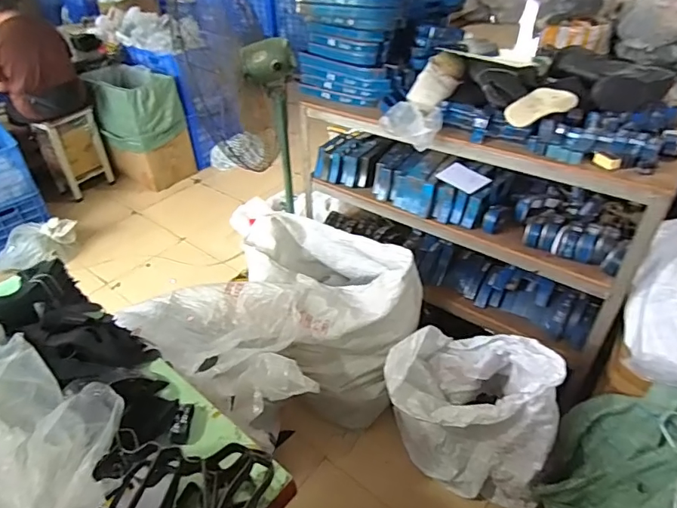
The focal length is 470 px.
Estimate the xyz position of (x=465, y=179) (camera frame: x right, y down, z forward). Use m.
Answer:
(0.382, -0.226, 1.458)

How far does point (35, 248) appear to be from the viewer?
94.33 inches

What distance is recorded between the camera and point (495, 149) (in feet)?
4.114

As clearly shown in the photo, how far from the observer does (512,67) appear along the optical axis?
1.296m

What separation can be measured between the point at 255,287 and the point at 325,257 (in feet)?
1.076

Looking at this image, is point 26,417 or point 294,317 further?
point 294,317

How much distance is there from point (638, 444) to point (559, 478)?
28.5 cm

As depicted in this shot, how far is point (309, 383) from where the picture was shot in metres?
1.198

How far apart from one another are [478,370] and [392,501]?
559 mm

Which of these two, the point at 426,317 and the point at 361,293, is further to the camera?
the point at 426,317

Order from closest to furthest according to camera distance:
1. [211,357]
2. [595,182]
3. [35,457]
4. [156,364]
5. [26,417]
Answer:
[35,457] → [26,417] → [156,364] → [595,182] → [211,357]

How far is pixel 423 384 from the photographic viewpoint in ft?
4.860

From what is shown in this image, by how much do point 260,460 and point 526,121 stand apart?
100.7cm

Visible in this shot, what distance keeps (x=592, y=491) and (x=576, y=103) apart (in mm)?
1011

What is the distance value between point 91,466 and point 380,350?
3.680ft

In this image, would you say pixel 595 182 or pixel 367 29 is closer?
pixel 595 182

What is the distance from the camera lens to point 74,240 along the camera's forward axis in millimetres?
2553

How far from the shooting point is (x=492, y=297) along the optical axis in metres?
1.612

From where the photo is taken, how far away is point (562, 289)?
150.1 cm

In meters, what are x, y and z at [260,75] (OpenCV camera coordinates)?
(-0.291, -0.663, 1.737)

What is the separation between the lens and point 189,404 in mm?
940

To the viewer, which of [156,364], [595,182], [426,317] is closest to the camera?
[156,364]

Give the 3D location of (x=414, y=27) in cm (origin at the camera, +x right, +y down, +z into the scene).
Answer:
(24.0, -71.9, 151.7)
